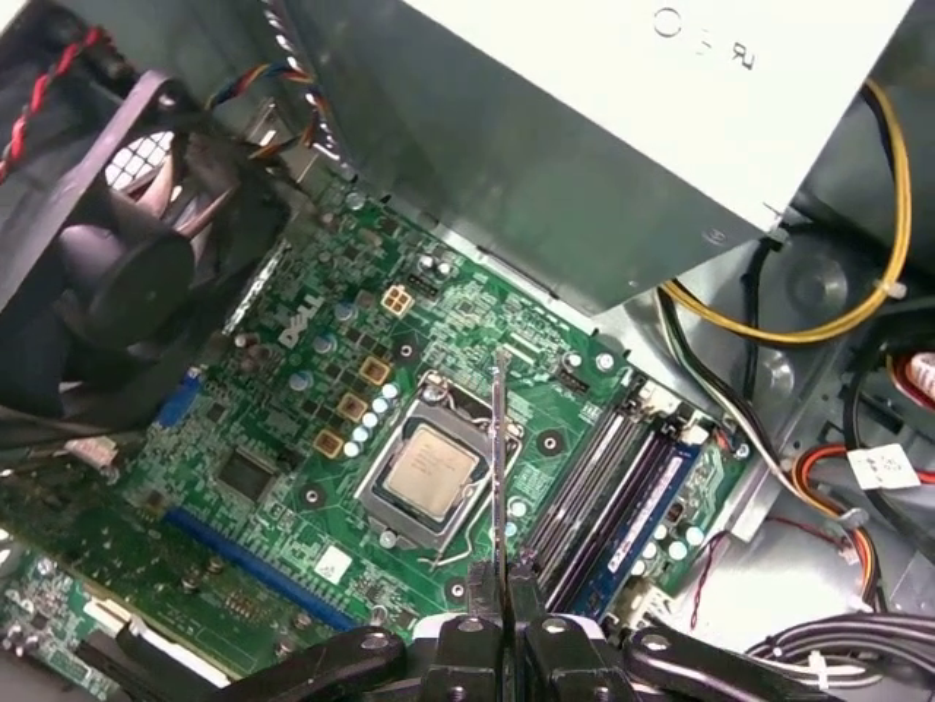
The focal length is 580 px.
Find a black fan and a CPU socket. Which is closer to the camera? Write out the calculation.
Black fan: pixel (143, 266), depth ≈ 14.7 cm
CPU socket: pixel (427, 481), depth ≈ 24.7 cm
Comparison: 14.7 < 24.7
Closer: black fan
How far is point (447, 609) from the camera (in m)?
0.25
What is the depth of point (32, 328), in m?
0.14
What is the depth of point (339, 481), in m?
0.25
